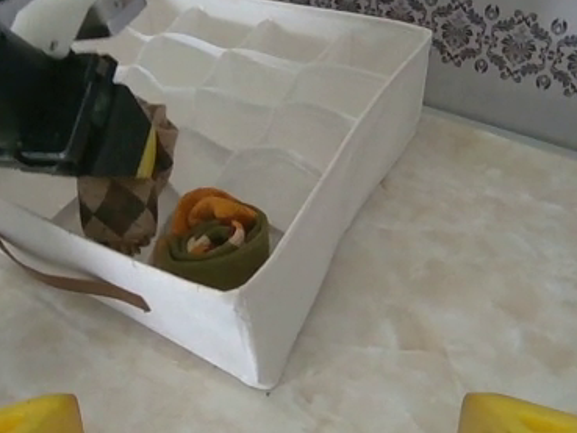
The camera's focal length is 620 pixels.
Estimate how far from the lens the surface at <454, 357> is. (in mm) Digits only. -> 422
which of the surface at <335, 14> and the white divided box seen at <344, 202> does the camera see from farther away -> surface at <335, 14>
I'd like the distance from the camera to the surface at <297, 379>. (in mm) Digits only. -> 414
